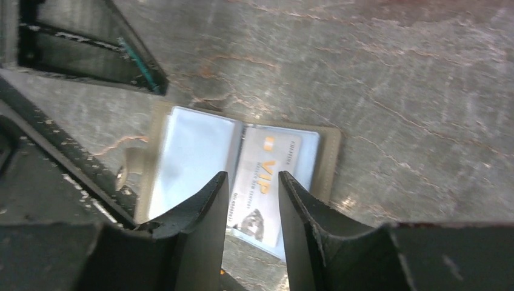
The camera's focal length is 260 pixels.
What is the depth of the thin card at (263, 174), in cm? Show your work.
Actual size ≈ 9.2 cm
Edge pixels: (250, 235), (274, 131)
Size in pixels = √((274 - 250)² + (235 - 131)²) = 107 px
Depth = focal length × actual size / size in pixels = 260 × 9.2 / 107 = 22.4 cm
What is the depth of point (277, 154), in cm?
22.2
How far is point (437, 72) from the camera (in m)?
0.198
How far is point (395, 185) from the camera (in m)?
0.202
